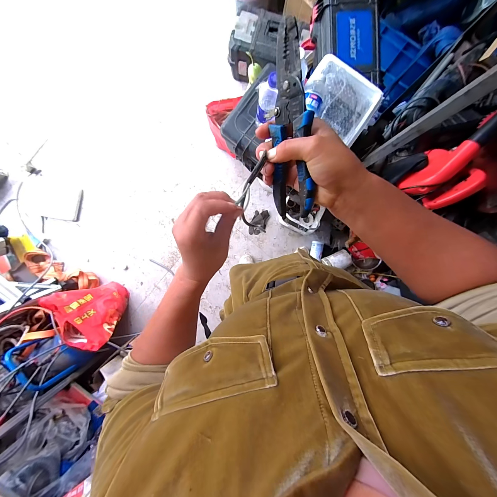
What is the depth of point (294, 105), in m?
0.222
